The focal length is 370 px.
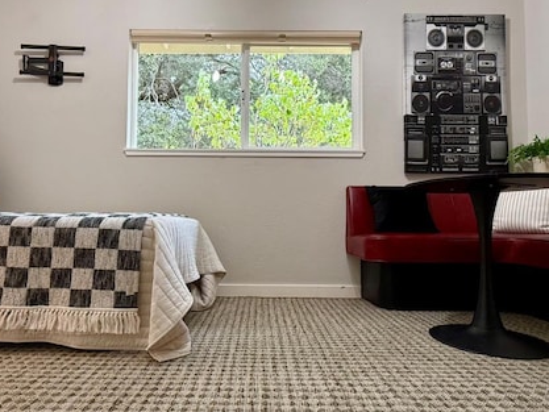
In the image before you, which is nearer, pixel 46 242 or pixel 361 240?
pixel 46 242

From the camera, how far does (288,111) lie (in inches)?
114

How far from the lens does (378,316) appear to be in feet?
6.83

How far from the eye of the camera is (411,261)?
2216 millimetres

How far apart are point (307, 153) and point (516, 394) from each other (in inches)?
77.7

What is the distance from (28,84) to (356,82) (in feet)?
8.24

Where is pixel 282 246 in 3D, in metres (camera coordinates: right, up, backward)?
(0.05, -0.30, -2.73)

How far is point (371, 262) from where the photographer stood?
2421 mm

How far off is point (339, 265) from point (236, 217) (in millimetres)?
837

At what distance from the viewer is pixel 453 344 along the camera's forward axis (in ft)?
5.04

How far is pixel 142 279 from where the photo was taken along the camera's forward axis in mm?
1347

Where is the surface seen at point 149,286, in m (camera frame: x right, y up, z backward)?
(-0.47, -0.30, -1.34)

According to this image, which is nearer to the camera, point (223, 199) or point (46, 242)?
point (46, 242)

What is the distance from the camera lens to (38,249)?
134 centimetres

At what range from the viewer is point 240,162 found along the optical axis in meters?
2.75

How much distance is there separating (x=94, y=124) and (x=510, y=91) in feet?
10.4

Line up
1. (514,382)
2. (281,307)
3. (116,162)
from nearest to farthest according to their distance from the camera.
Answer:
(514,382) < (281,307) < (116,162)

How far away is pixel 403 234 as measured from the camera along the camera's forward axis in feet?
7.68

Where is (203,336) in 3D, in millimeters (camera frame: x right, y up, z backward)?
(-319, -579, -1610)

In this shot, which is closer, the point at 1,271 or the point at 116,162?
the point at 1,271

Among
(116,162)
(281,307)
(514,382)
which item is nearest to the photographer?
(514,382)

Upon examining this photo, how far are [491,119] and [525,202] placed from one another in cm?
78

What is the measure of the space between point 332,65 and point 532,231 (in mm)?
1794
